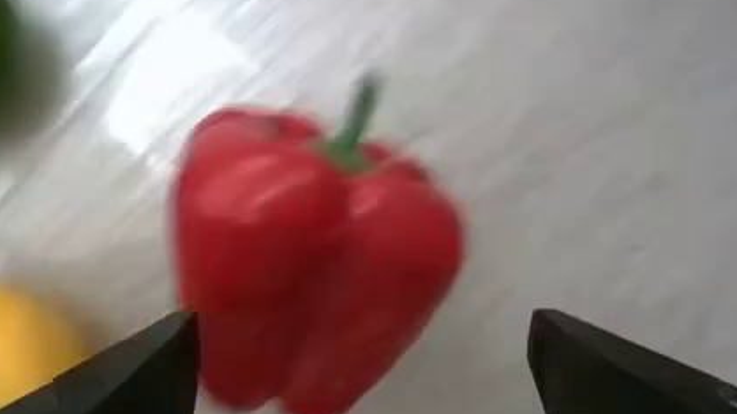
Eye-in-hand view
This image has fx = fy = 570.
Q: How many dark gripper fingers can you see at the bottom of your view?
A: Two
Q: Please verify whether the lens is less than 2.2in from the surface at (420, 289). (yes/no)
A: No
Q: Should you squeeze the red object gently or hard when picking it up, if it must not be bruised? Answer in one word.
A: Gently
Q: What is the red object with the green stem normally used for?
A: Cooking and eating
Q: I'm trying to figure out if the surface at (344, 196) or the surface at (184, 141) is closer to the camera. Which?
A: surface at (344, 196)
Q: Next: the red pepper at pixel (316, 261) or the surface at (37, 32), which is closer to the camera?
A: red pepper at pixel (316, 261)
